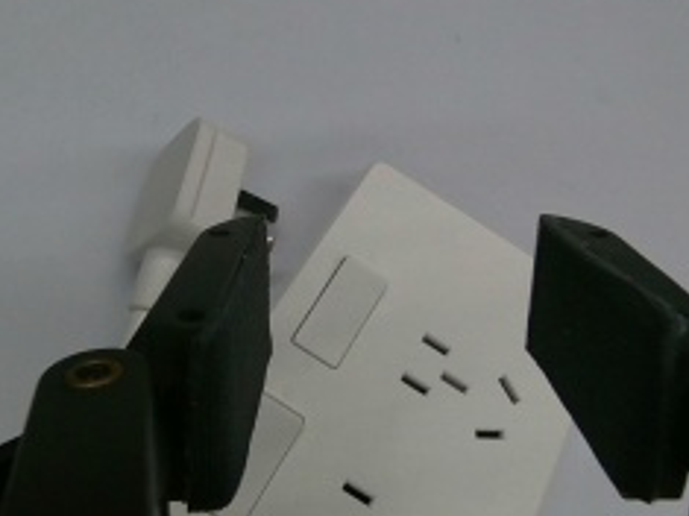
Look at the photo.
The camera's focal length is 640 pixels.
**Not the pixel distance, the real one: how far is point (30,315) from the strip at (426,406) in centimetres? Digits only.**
11.0

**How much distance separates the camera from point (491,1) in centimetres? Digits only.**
26.3

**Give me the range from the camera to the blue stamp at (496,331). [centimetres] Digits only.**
no blue stamp in this image

